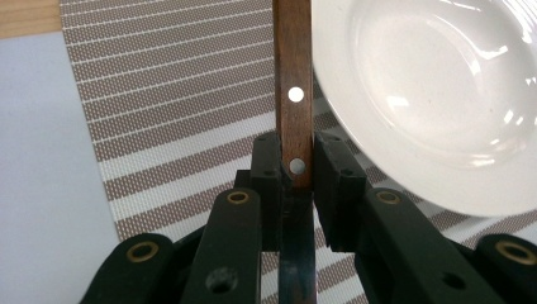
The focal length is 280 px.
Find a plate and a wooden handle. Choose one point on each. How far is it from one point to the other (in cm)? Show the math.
Plate: pixel (426, 66), depth ≈ 20.9 cm
Wooden handle: pixel (289, 126), depth ≈ 9.8 cm
Offset across the image ≈ 12.6 cm
Depth offset = 20.9 - 9.8 = 11.1 cm
Straight-line distance = sqrt(offset across the image^2 + depth offset^2) = sqrt(12.6^2 + 11.1^2) = 16.8 cm
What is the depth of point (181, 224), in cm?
15.2
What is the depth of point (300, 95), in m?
0.099
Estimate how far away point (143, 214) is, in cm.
14.9
